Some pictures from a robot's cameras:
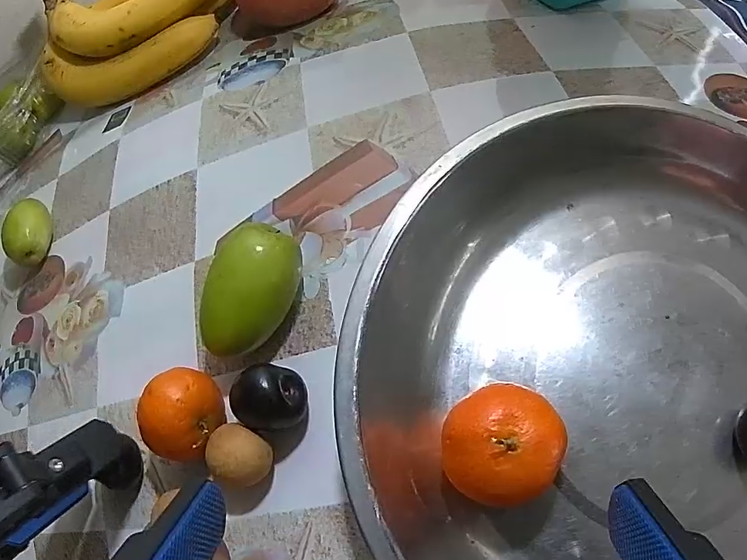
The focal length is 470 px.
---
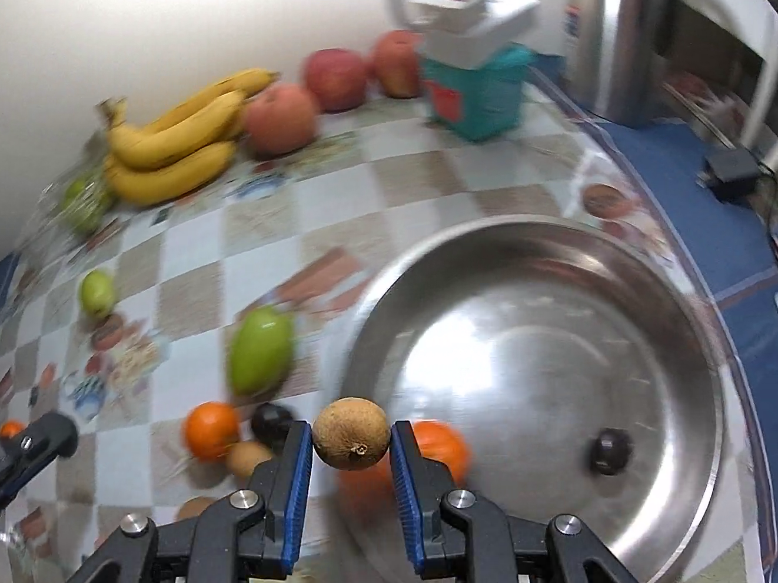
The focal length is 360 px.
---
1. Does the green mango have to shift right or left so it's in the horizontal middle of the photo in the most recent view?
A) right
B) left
A)
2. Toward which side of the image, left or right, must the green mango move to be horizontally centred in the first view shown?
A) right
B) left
A)
